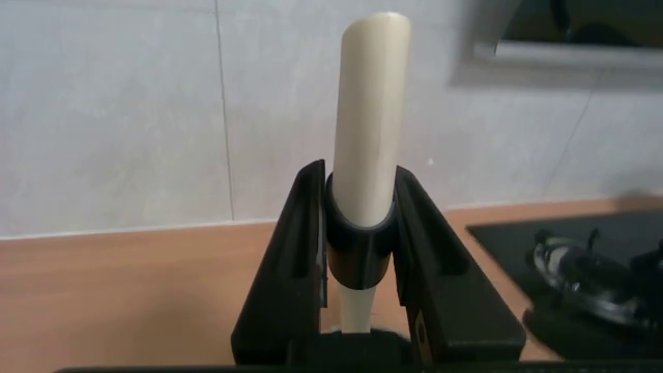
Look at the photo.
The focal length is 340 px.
Operator: Can you estimate how far the surface at x=161, y=182 is from the surface at x=155, y=56? Answer in cm. Just the number.
Robot: 23.6
Operator: Which is the more distant of the surface at x=513, y=226 and the surface at x=155, y=56?
Robot: surface at x=513, y=226
Operator: I need to know if the surface at x=193, y=45 is closer than 36cm to the camera.
Robot: no
Operator: Depth of the surface at x=161, y=182 from the viewer? Answer in cm. Just the number.
Robot: 64.7
Operator: the depth at the surface at x=642, y=224? Answer in cm. Just the number.
Robot: 80.9
Operator: Which is nearer to the camera, would you say: the surface at x=477, y=181 or the surface at x=46, y=26?
Robot: surface at x=46, y=26
